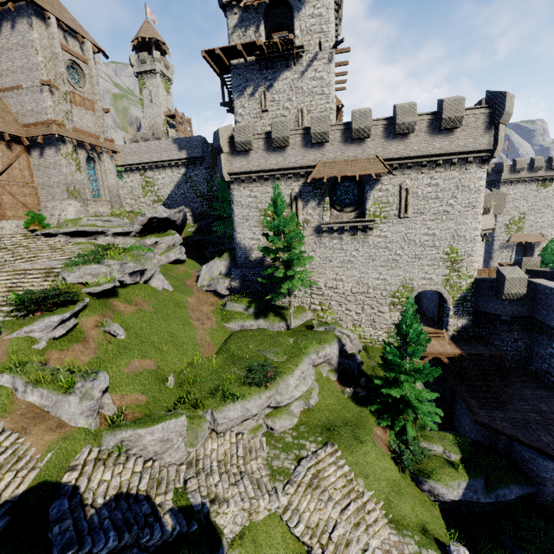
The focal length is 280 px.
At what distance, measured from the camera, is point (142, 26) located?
57125mm

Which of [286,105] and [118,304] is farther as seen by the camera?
[286,105]

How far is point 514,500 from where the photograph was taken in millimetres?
14578

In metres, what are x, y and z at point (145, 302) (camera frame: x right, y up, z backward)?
(-9.08, -1.77, -19.17)

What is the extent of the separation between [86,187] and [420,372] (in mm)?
29916

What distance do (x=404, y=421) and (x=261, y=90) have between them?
97.0 ft

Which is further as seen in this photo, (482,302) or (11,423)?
(482,302)

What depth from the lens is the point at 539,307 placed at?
19.4m

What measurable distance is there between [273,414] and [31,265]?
1735 cm

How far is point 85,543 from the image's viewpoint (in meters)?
7.28

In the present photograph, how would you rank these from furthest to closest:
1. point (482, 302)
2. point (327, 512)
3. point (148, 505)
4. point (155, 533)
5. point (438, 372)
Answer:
1. point (482, 302)
2. point (438, 372)
3. point (327, 512)
4. point (148, 505)
5. point (155, 533)

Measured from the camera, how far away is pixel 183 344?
59.0 feet

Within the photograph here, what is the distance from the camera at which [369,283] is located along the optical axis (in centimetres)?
2330

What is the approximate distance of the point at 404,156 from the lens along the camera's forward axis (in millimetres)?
20391

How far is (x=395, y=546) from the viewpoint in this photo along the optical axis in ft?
37.9

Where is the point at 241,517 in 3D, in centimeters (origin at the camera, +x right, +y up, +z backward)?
(-139, -929, -1071)

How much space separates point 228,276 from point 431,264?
17025mm

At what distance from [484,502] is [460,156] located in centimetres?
2089

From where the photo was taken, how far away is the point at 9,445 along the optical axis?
30.2 feet

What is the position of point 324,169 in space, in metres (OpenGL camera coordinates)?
(3.63, 8.29, -21.31)

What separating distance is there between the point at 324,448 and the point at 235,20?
35.2 meters

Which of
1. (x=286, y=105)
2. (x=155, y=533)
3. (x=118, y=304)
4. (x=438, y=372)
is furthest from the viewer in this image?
(x=286, y=105)

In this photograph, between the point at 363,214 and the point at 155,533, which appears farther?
the point at 363,214
